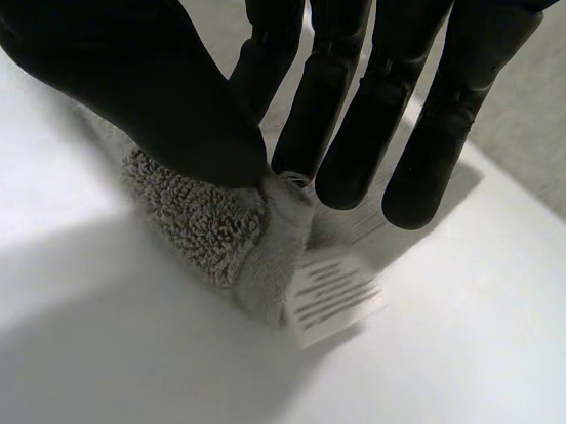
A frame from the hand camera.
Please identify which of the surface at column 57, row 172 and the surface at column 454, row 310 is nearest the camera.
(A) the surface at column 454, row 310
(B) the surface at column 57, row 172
(B) the surface at column 57, row 172
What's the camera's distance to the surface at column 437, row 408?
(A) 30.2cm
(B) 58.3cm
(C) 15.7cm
(C) 15.7cm
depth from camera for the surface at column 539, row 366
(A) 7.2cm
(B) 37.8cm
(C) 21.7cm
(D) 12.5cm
(C) 21.7cm
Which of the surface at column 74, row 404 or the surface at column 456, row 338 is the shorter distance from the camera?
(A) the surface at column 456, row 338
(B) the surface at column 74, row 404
(B) the surface at column 74, row 404
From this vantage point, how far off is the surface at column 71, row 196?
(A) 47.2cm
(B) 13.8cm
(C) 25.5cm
(B) 13.8cm
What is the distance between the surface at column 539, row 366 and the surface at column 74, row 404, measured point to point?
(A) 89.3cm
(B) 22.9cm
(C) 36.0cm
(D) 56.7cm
(B) 22.9cm
